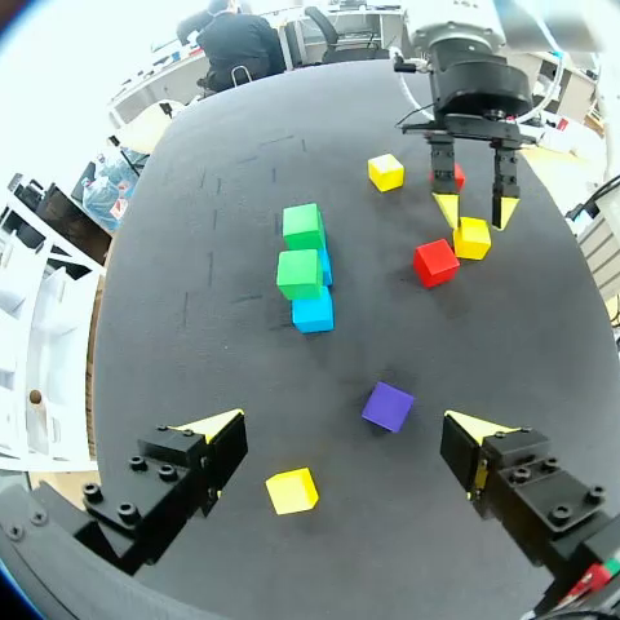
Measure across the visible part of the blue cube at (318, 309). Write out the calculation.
Real span ≈ 3.3 cm
Opposite edges: (293, 312), (333, 308)
Span in pixels = sqrt((333 - 293)^2 + (312 - 308)^2) = 40 px
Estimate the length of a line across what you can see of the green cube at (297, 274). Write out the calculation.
Real span ≈ 3.5 cm
Opposite edges: (276, 276), (322, 273)
Span in pixels = sqrt((322 - 276)^2 + (276 - 273)^2) = 46 px
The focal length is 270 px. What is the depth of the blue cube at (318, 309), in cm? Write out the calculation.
Depth = focal length * real span / span in pixels = 270 * 3.3 / 40 = 22.3 cm
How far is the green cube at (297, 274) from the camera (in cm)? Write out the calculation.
Depth = focal length * real span / span in pixels = 270 * 3.5 / 46 = 20.5 cm
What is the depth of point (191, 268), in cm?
28.5
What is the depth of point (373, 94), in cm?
38.8
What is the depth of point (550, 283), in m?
0.239
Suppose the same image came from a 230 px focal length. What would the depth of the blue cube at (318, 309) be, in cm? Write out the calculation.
Depth = focal length * real span / span in pixels = 230 * 3.3 / 40 = 19.0 cm
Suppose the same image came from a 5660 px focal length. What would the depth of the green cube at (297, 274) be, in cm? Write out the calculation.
Depth = focal length * real span / span in pixels = 5660 * 3.5 / 46 = 430.7 cm
